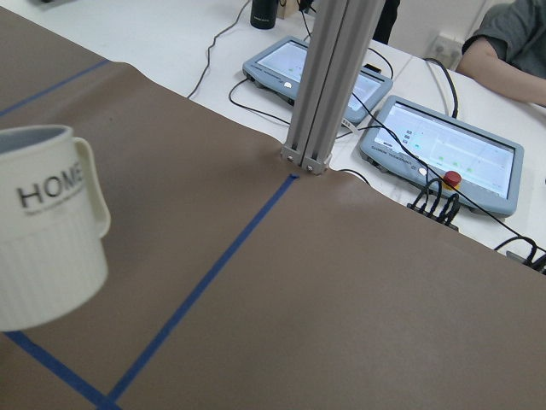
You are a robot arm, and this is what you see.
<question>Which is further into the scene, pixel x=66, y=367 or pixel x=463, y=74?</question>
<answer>Farther: pixel x=463, y=74</answer>
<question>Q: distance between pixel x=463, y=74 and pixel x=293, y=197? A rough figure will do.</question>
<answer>Around 824 millimetres, point to point.</answer>
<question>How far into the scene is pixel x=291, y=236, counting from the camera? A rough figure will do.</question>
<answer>Depth: 491 millimetres.</answer>
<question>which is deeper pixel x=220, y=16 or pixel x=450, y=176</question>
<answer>Pixel x=220, y=16 is the farther one.</answer>
